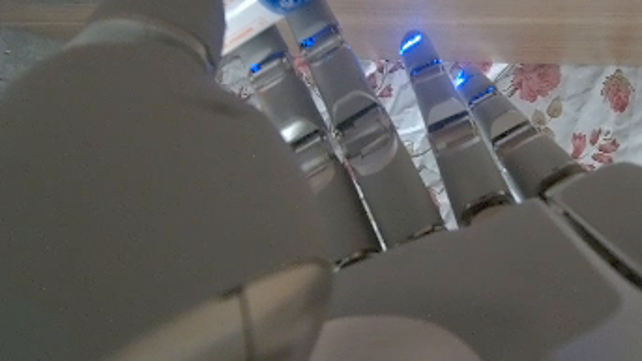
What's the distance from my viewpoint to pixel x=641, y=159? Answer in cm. Close to 41.3 cm.
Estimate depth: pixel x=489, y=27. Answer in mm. It's about 376 mm away.
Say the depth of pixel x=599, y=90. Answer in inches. Around 17.5 in.
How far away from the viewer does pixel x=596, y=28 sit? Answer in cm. Around 33.0 cm.
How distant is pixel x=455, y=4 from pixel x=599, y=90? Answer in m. Straight line: 0.251 m.
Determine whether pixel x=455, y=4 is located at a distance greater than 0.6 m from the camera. No
